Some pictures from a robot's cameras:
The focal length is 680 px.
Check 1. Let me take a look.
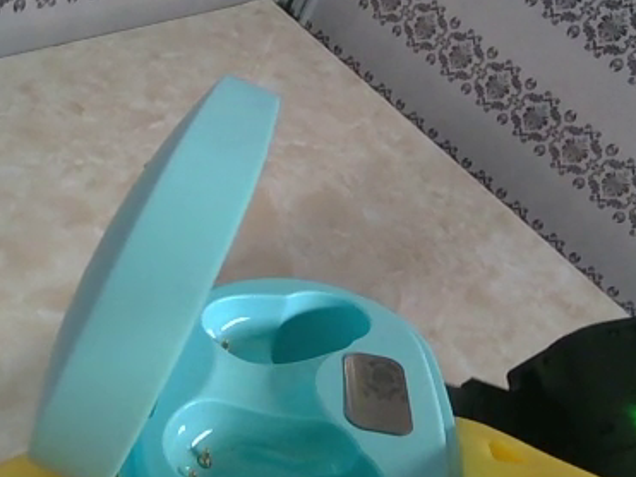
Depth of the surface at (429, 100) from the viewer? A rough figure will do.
I'd say 886 millimeters.
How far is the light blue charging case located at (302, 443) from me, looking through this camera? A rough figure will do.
Somewhere near 82 millimeters.
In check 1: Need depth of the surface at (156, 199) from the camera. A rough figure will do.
Maybe 67 millimeters.
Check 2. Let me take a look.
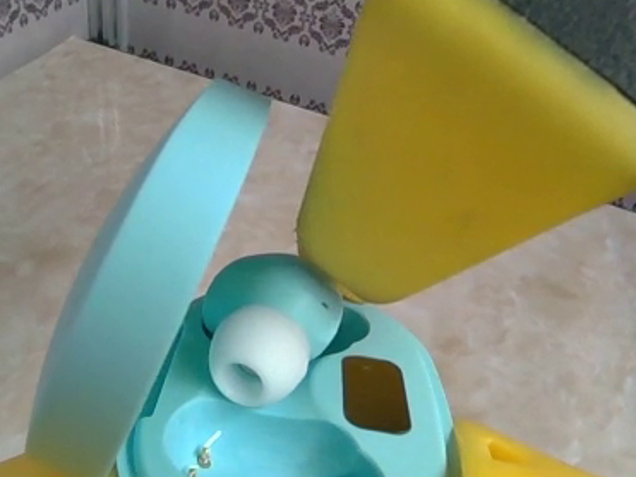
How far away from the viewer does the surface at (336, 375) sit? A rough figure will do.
Maybe 90 millimeters.
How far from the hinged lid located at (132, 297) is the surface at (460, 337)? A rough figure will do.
Just about 478 millimeters.
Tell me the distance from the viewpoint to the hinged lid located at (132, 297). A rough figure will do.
Approximately 60 millimeters.
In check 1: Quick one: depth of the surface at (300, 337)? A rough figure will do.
It's roughly 106 millimeters from the lens.
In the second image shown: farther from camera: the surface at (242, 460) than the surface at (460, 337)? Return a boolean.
false
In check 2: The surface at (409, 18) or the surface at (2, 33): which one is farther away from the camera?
The surface at (2, 33).
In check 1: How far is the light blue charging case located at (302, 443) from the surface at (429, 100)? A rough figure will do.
It comes to 842 millimeters.
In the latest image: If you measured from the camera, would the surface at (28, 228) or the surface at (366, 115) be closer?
The surface at (366, 115) sits closer.
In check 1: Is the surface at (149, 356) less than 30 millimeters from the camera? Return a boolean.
false
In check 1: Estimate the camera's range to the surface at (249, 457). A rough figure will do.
Maybe 81 millimeters.
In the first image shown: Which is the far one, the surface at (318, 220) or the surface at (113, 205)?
That's the surface at (318, 220).
